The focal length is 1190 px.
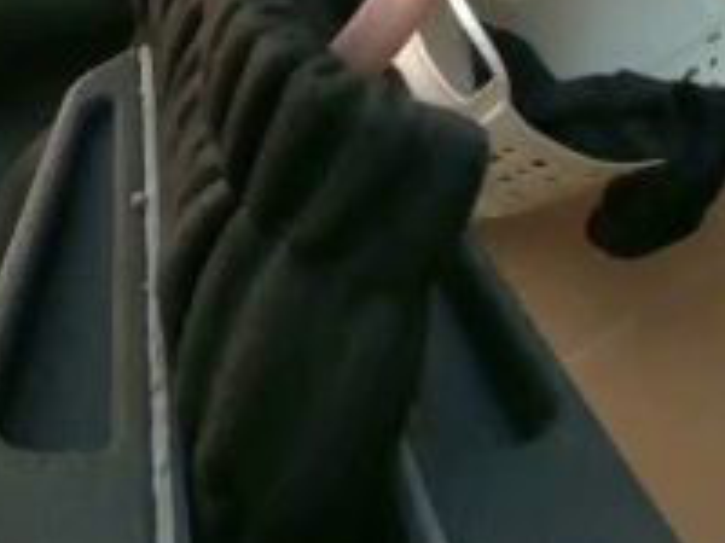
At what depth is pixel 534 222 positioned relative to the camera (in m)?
1.589

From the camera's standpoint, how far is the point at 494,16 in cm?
154.0

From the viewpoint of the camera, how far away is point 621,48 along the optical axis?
1542 mm

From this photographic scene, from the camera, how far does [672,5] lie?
1.478 metres
